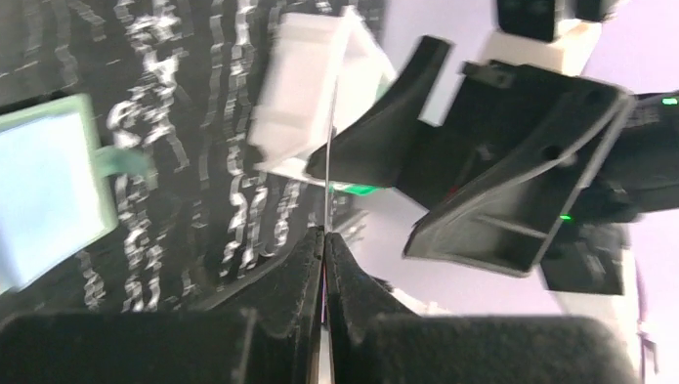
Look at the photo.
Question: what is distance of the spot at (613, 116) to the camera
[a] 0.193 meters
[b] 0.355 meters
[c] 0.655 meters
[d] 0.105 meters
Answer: a

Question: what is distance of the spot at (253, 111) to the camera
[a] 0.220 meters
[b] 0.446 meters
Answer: b

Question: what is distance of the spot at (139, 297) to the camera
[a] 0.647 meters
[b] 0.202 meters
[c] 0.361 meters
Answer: c

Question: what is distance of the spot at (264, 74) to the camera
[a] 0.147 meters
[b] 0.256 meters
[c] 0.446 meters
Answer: c

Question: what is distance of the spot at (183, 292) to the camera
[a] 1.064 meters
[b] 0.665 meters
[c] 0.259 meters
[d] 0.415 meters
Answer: d

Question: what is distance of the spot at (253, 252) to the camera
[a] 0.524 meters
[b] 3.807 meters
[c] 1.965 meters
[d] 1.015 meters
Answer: a

